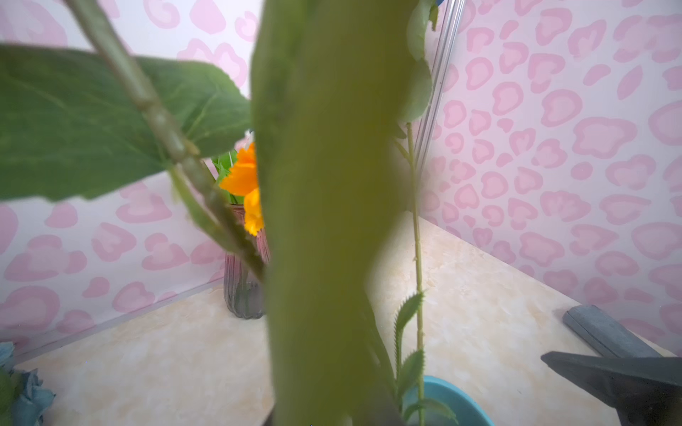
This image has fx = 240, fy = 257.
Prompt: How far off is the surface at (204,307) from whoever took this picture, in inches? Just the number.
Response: 17.2

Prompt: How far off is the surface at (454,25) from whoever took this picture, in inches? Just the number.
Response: 24.7

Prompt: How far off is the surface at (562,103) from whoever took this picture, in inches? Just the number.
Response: 20.6

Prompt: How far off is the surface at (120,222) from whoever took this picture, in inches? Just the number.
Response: 14.8

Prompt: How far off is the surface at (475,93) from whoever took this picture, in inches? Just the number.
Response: 25.4

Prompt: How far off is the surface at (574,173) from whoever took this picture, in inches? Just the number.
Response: 21.0

